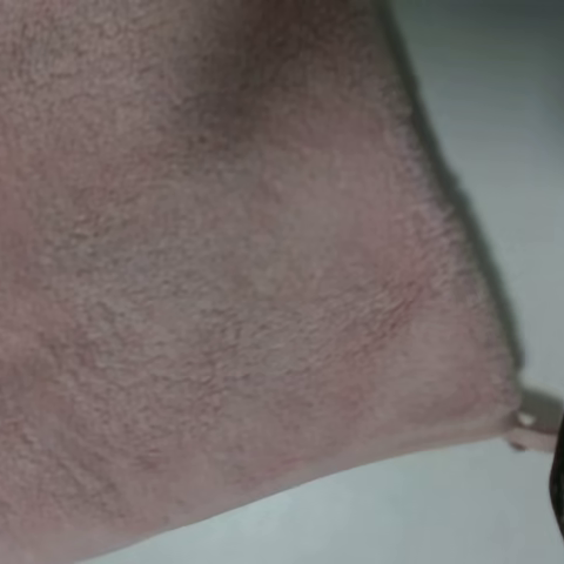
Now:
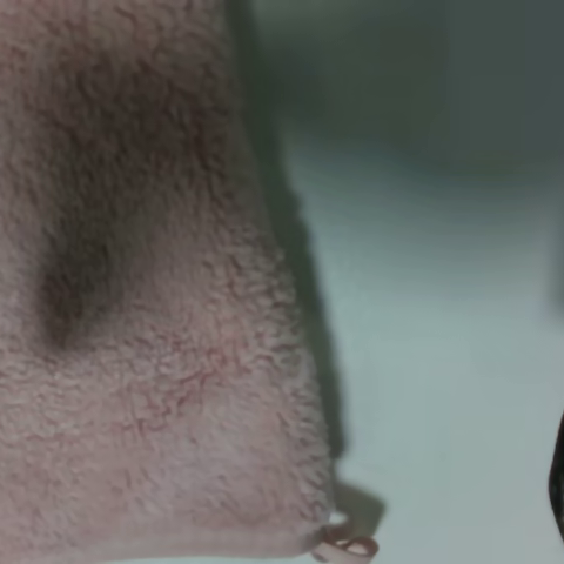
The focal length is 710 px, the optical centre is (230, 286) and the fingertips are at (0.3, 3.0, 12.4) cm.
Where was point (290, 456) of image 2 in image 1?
[480, 356]
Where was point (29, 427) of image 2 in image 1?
[287, 364]
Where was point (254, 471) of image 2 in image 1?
[454, 372]
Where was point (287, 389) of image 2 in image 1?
[470, 303]
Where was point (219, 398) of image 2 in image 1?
[420, 318]
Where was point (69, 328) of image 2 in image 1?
[307, 287]
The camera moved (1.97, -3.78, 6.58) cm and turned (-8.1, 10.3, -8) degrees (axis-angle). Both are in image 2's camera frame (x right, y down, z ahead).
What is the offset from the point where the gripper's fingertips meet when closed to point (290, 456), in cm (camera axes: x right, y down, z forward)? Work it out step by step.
Match in image 1: (480, 356)
Lens distortion: small
With the camera's turn undone = (480, 356) rotated by (8.1, -10.3, 8) degrees = (338, 278)
Disparity in y = 278 - 456 = -178 px
Pixels from centre = 278 - 286 = -8 px
Depth = (focal length × move down - pixels from centre × move ahead) / disparity = (710 × (-3.78) - (-8) × 6.58) / (-178) = (-2683.8 - (-52.64)) / (-178) = -2631.16 / (-178) = 14.8 cm
Right of the camera = (x - centre x) × depth / focal length = (290 - 230) × 14.8 / 710 = 1.3 cm
Down from the camera = (y - centre y) × depth / focal length = (456 - 286) × 14.8 / 710 = 3.5 cm
Offset = (right, down, depth) - fingertips = (1.3, 3.5, 14.8) - (0.3, 3.0, 12.4) = (1.0, 0.5, 2.4) cm
If I closed now, would that point be between the fingertips? no
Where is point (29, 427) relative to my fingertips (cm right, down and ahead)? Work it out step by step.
Match in image 1: (287, 364)
Lens distortion: small
With the camera's turn undone = (287, 364) rotated by (8.1, -10.3, 8) degrees = (155, 262)
Disparity in y = 262 - 427 = -165 px
Pixels from centre = 262 - 286 = -24 px
Depth = (focal length × move down - pixels from centre × move ahead) / disparity = (710 × (-3.78) - (-24) × 6.58) / (-165) = (-2683.8 - (-157.92)) / (-165) = -2525.88 / (-165) = 15.3 cm
Right of the camera = (x - centre x) × depth / focal length = (29 - 230) × 15.3 / 710 = -4.3 cm
Down from the camera = (y - centre y) × depth / focal length = (427 - 286) × 15.3 / 710 = 3.0 cm
Offset = (right, down, depth) - fingertips = (-4.3, 3.0, 15.3) - (0.3, 3.0, 12.4) = (-4.6, 0.0, 2.9) cm
If I closed now, would that point be between the fingertips? no
